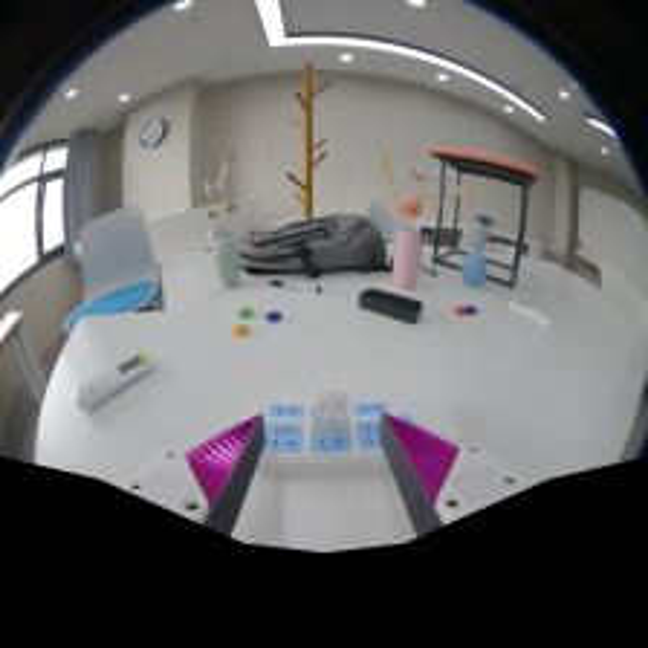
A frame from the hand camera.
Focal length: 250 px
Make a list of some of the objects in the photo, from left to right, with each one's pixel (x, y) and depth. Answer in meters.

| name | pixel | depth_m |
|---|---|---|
| green vase | [227, 253] | 0.614 |
| white power strip | [293, 446] | 0.215 |
| gray backpack | [331, 241] | 0.715 |
| clear plastic plug | [331, 412] | 0.218 |
| blue white chair | [386, 218] | 1.619 |
| pink vase | [409, 244] | 0.604 |
| blue vase | [475, 264] | 0.673 |

